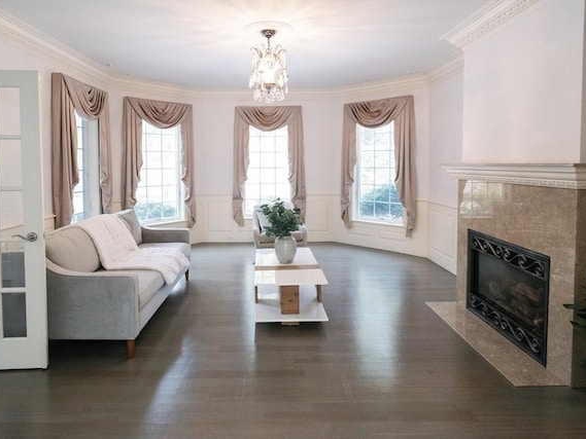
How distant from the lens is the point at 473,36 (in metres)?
4.60

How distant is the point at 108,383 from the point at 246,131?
6086mm

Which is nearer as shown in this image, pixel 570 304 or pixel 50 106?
pixel 570 304

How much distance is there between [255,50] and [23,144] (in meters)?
2.50

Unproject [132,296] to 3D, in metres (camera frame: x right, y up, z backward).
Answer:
(-1.20, -0.58, -3.56)

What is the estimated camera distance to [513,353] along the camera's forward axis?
368 cm

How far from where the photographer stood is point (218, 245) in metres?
8.68

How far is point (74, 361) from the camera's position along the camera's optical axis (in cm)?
354

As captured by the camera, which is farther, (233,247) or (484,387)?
(233,247)

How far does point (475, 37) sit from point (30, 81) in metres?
3.83

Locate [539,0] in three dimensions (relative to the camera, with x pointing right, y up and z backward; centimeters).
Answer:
(179, 159, -352)

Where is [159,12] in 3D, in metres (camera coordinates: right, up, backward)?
(-1.18, 1.83, -4.22)

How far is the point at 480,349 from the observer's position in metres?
3.75

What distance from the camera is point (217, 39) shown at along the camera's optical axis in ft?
16.9

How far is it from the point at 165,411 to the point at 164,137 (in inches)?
244

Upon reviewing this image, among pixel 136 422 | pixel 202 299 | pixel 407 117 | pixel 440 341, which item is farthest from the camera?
pixel 407 117

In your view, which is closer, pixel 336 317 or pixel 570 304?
pixel 570 304

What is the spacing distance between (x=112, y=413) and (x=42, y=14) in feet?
11.5

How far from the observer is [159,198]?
26.9ft

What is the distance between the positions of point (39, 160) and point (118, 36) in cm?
228

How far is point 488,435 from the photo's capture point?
8.43 feet

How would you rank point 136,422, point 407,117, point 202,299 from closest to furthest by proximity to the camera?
point 136,422 → point 202,299 → point 407,117

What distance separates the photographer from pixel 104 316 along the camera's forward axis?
140 inches
